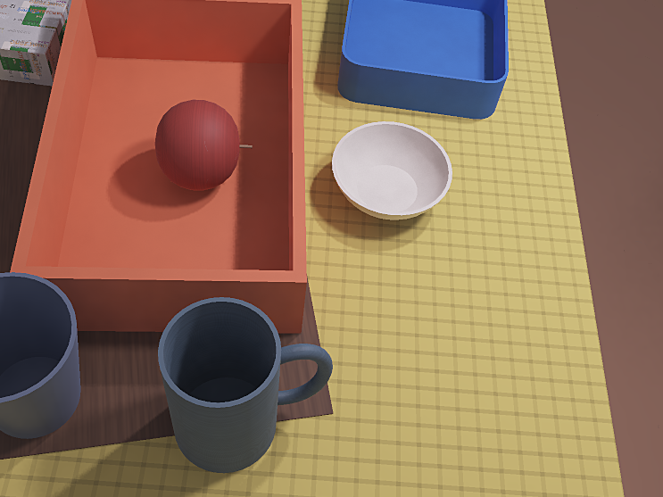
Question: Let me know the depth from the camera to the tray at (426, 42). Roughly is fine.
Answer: Looks like 80 centimetres.

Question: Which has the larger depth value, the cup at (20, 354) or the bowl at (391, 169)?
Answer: It would be the bowl.

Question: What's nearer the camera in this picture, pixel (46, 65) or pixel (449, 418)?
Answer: Pretty sure it's pixel (449, 418).

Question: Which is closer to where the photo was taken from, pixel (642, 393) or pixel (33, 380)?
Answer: Pixel (33, 380).

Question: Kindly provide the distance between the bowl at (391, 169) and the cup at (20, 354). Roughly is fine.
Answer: Roughly 34 centimetres in a straight line.

